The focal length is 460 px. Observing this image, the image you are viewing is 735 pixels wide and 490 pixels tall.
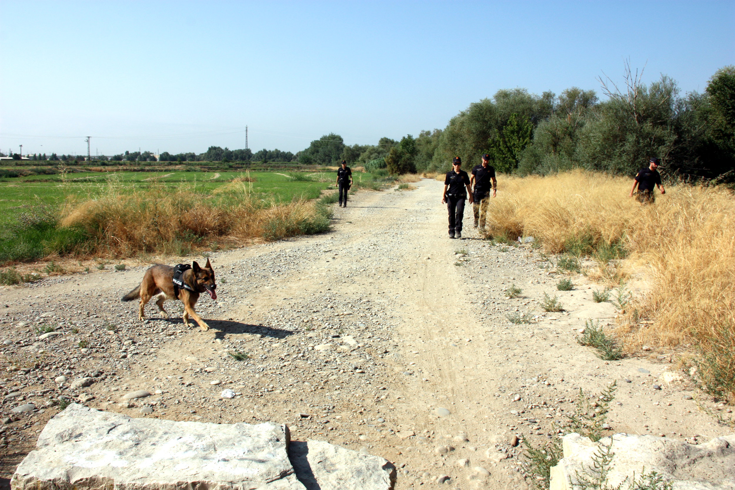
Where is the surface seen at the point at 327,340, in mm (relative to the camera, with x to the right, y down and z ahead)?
(-468, 1119, 5418)

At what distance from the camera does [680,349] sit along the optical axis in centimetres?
464

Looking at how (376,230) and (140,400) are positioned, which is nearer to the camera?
(140,400)

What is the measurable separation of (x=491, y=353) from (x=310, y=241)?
26.3 ft

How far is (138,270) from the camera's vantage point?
9266 millimetres

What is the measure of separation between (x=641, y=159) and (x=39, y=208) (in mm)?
22849

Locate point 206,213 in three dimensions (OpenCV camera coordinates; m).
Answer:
(-4.51, -0.88, 12.96)

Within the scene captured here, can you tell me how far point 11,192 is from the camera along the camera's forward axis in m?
34.0

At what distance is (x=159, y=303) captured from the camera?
6.11m

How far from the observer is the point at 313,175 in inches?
2212

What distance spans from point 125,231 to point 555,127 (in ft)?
87.5

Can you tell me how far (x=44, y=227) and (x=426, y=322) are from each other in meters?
10.4

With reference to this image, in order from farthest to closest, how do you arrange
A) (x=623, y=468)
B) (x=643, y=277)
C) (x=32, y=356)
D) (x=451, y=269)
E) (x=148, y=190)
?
(x=148, y=190) → (x=451, y=269) → (x=643, y=277) → (x=32, y=356) → (x=623, y=468)

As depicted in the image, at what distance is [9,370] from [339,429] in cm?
339

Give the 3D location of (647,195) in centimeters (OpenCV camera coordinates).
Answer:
(658, -116, 1083)

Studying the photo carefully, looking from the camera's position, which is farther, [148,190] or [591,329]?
[148,190]

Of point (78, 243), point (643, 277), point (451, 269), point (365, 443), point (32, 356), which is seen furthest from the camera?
point (78, 243)

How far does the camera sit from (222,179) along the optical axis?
5181 cm

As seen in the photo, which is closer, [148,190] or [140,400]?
[140,400]

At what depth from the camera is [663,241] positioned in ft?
24.9

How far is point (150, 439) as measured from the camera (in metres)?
3.14

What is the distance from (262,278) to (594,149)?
1981cm

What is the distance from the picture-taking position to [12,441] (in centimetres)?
351
